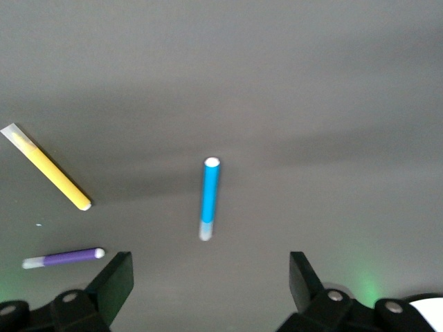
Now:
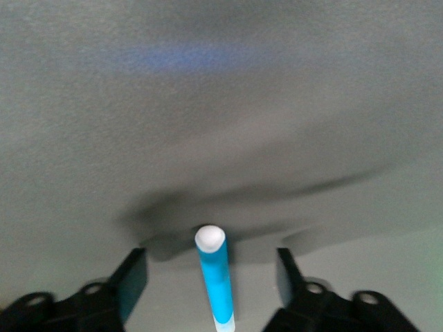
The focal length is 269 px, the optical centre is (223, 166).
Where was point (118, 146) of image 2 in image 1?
[186, 113]
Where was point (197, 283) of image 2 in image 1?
[196, 195]
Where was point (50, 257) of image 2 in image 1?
[134, 163]
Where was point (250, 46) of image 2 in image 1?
[237, 88]
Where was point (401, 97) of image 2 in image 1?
[284, 113]
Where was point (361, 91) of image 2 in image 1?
[271, 108]
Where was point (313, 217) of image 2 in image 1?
[254, 161]
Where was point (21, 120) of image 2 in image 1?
[158, 97]
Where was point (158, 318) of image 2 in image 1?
[168, 221]
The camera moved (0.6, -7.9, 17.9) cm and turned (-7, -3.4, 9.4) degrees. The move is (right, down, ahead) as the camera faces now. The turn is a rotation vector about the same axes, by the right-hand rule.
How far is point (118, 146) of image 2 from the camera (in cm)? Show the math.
Same point in image 1: (186, 113)
Lens distortion: small
Corrected for the turn = (186, 113) rotated by (7, 3.4, -9.4) degrees = (190, 84)
Shift in x = 190 − 118 = 72 px
Pixels from centre = 190 − 223 = -33 px
Depth = (focal length × move right − pixels from centre × move ahead) ÷ shift = (269 × 0.6 − (-33) × 17.9) ÷ 72 = (161.4 − (-590.7)) ÷ 72 = 752.1 ÷ 72 = 10.4 cm
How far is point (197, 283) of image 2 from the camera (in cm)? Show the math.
Same point in image 1: (196, 195)
Lens distortion: small
Corrected for the turn = (196, 195) rotated by (7, 3.4, -9.4) degrees = (214, 165)
Shift in y = 165 − 283 = -118 px
Pixels from centre = 165 − 166 = -1 px
Depth = (focal length × move down − pixels from centre × move ahead) ÷ shift = (269 × (-7.9) − (-1) × 17.9) ÷ (-118) = (-2125.1 − (-17.9)) ÷ (-118) = -2107.2 ÷ (-118) = 17.9 cm
